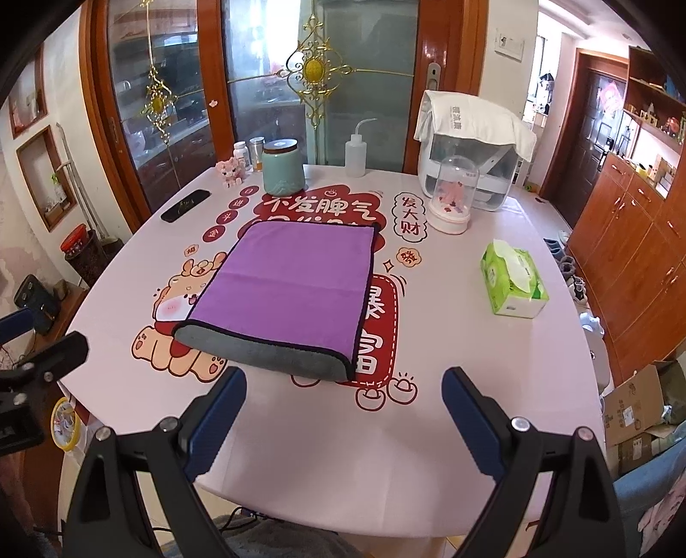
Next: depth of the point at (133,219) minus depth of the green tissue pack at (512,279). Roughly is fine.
Approx. 727 mm

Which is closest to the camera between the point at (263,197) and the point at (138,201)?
The point at (263,197)

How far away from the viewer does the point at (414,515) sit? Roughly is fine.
Approx. 224 mm

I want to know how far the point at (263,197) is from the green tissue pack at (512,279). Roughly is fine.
Approx. 623 mm

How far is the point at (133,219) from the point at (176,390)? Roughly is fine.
Approx. 1357 mm

